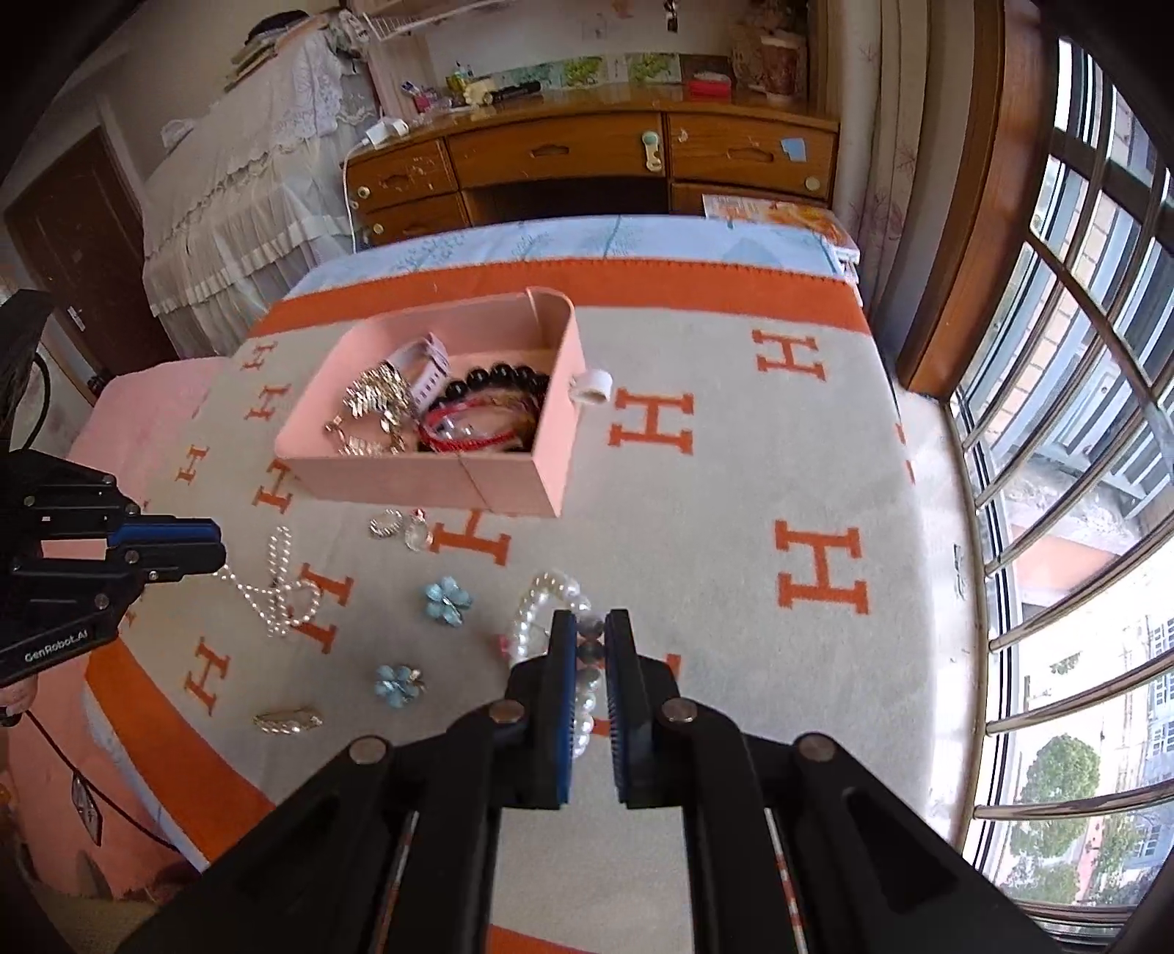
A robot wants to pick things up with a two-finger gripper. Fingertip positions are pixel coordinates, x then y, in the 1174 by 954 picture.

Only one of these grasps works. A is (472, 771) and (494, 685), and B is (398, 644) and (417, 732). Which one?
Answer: B

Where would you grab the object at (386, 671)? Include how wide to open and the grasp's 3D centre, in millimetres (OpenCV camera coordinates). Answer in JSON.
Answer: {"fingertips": [[394, 728], [415, 649]], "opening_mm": 40, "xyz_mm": [-86, 85, 183]}

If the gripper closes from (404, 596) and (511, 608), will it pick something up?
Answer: Yes

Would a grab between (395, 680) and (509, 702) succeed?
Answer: No

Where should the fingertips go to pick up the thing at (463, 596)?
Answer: [[426, 639], [478, 573]]

